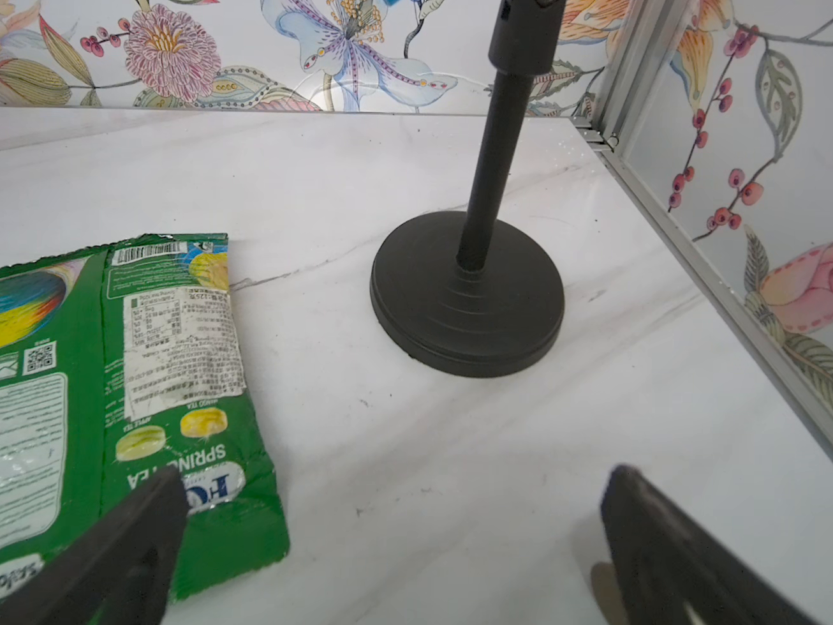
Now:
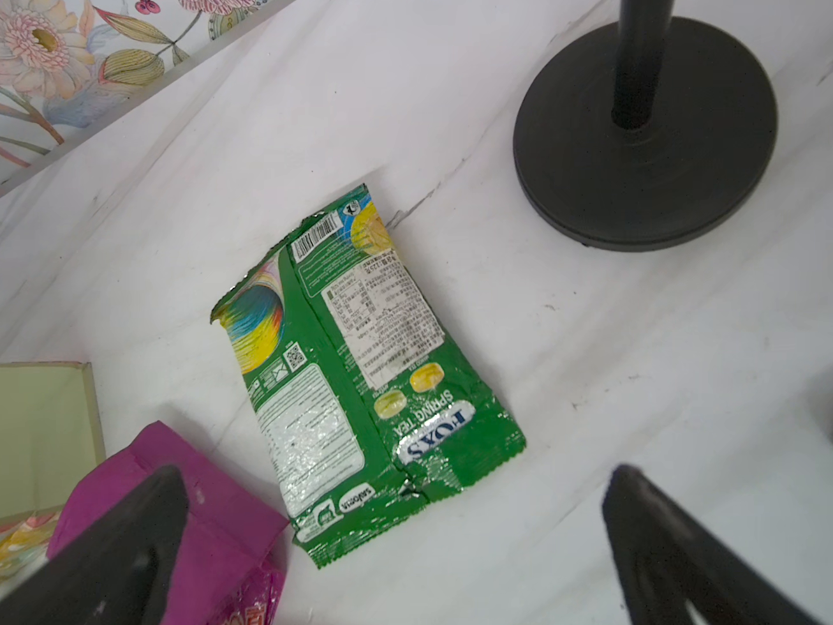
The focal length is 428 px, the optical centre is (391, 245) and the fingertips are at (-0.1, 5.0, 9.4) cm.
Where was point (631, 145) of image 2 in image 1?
[466, 281]
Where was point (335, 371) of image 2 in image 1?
[87, 390]
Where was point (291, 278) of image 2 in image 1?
[95, 276]
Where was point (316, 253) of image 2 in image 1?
[142, 263]
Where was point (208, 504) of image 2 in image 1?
out of view
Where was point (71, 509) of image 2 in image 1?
out of view
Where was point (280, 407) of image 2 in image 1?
out of view
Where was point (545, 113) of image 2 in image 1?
[405, 244]
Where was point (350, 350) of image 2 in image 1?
[124, 368]
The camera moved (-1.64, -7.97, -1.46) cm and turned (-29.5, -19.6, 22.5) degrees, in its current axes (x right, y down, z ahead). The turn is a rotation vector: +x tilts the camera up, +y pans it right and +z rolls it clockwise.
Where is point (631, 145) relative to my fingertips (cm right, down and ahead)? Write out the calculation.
Same point in image 1: (466, 281)
Lens distortion: small
With the camera's turn undone = (466, 281) rotated by (29.5, 19.6, -22.5) degrees = (614, -38)
Parallax in y = -38 − 145 = -183 px
Pixels from centre = -38 − 245 = -283 px
Depth = (focal length × move down − pixels from centre × move ahead) ÷ parallax = (428 × (-7.97) − (-283) × (-1.46)) ÷ (-183) = (-3411.16 − 413.18) ÷ (-183) = -3824.34 ÷ (-183) = 20.9 cm
Right of the camera ≈ 11.8 cm
Down from the camera ≈ -4.6 cm
Offset = (right, down, depth) − fingertips = (11.8, -4.6, 20.9) − (-0.1, 5.0, 9.4) = (11.9, -9.6, 11.5) cm
Between the fingers? no
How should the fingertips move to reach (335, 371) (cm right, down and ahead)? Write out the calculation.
Same point in image 1: (87, 390)
Lens distortion: small
With the camera's turn undone = (87, 390) rotated by (29.5, 19.6, -22.5) degrees = (304, 221)
Parallax in y = 221 − 371 = -150 px
Pixels from centre = 221 − 245 = -24 px
Depth = (focal length × move down − pixels from centre × move ahead) ÷ parallax = (428 × (-7.97) − (-24) × (-1.46)) ÷ (-150) = (-3411.16 − 35.04) ÷ (-150) = -3446.2 ÷ (-150) = 23.0 cm
Right of the camera ≈ -3.0 cm
Down from the camera ≈ 6.3 cm
Offset = (right, down, depth) − fingertips = (-3.0, 6.3, 23.0) − (-0.1, 5.0, 9.4) = (-2.9, 1.3, 13.6) cm
Between the fingers? no
